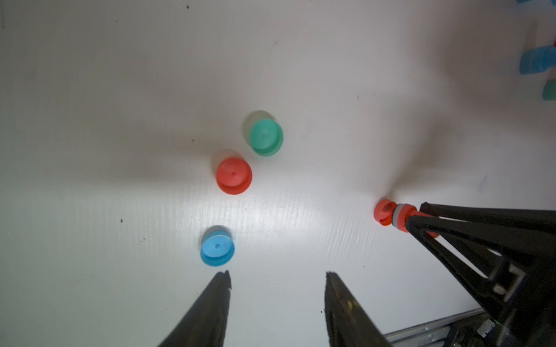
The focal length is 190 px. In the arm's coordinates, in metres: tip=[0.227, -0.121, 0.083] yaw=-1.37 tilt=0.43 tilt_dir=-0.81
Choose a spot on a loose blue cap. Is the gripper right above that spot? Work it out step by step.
Loose blue cap: at (217, 246)
Going straight down, the gripper lands at: (244, 216)
Offset right in the image: about -0.023 m
Offset up in the image: about -0.020 m
Image right, in the arm's axes = (cos(yaw), sin(yaw)) = (cos(-1.37), sin(-1.37)) = (0.199, -0.980)
Image up, in the arm's axes = (-sin(yaw), cos(yaw)) = (0.980, 0.199)
Move = offset right * image right + offset up * image up = -0.023 * (0.199, -0.980) + (-0.020) * (0.980, 0.199) = (-0.024, 0.019) m
New position = tip + move = (0.227, -0.121) + (-0.024, 0.019) = (0.203, -0.102) m
Distance to move = sqrt((-0.024)^2 + 0.019^2) = 0.031 m
Lined up (within 0.02 m)? 0.031 >= 0.02, so no
